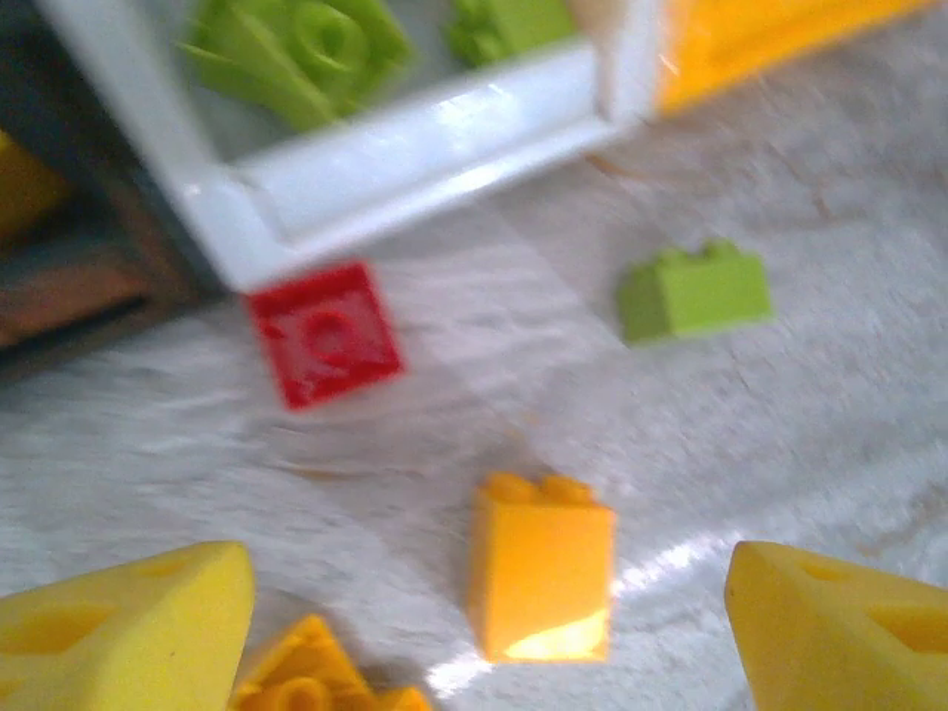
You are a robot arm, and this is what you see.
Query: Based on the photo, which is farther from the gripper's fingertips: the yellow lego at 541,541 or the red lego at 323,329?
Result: The red lego
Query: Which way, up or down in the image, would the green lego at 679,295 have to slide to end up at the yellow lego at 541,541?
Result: Down
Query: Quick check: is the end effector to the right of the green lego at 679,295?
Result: No
